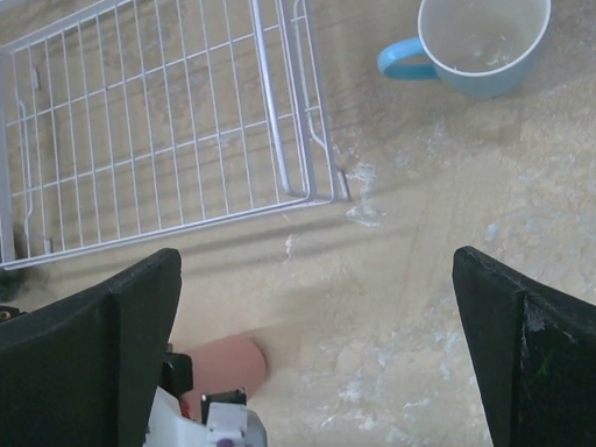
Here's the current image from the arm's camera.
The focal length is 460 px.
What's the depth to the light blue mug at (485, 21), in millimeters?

Around 359 mm

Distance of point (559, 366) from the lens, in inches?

Around 3.3 in

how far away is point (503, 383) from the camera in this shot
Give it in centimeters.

Around 10.9 cm

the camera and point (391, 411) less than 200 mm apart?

No

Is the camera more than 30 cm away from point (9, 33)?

Yes

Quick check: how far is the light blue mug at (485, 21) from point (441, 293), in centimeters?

Around 23.1 cm

